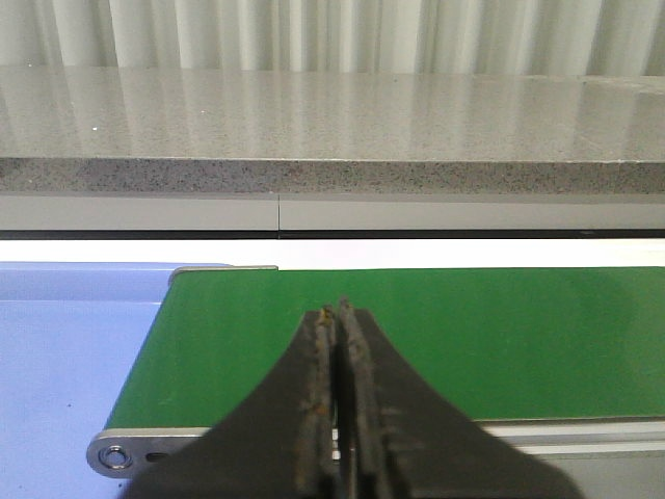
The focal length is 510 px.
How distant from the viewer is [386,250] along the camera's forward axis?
537 millimetres

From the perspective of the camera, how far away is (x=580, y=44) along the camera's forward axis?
1.068 metres

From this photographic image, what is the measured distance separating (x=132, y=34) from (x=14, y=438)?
0.864m

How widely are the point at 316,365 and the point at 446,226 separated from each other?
1.651ft

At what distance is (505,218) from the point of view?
576mm

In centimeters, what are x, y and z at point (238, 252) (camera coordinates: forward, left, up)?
(53.8, 10.0, -2.7)

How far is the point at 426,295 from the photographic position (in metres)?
0.351

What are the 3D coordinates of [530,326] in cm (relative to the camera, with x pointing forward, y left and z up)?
(32.2, -12.4, -6.3)

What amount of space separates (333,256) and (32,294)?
0.896 ft

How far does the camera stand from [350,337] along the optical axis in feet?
0.336

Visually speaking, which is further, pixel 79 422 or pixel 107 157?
pixel 107 157

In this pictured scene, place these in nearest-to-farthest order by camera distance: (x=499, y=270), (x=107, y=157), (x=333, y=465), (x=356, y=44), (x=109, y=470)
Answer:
(x=333, y=465), (x=109, y=470), (x=499, y=270), (x=107, y=157), (x=356, y=44)

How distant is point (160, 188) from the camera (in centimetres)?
53.8

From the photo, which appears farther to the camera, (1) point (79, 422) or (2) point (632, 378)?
(1) point (79, 422)

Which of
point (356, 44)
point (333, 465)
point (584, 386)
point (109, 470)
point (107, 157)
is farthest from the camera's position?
point (356, 44)

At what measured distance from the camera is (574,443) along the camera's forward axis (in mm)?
258

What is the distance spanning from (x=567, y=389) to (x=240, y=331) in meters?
0.188

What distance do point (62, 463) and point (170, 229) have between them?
29.8cm

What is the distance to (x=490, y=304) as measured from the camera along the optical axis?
34.4 cm

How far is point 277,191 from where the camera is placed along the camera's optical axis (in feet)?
1.784

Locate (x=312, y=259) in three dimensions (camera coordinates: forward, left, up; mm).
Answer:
(525, 22, -34)

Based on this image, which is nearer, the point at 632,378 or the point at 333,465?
the point at 333,465

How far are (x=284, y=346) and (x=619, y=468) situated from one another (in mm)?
190
